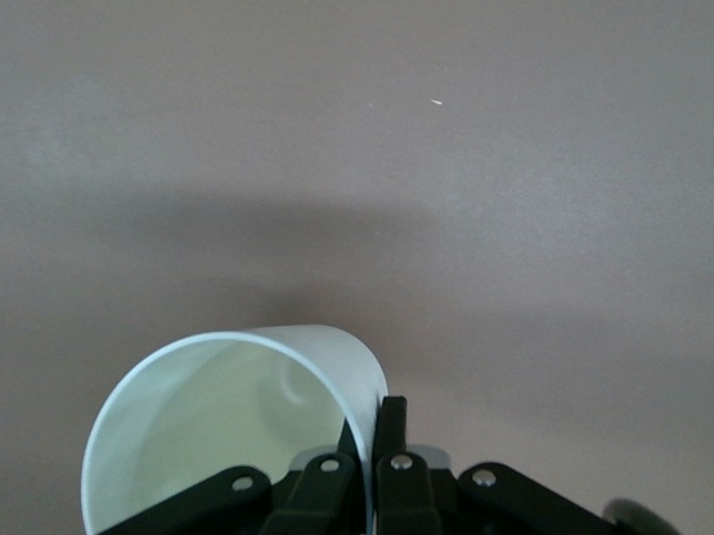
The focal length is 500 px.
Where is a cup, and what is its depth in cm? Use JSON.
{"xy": [219, 400], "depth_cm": 18.7}
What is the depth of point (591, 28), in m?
0.29
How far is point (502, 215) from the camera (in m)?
0.30
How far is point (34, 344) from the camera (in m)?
0.30
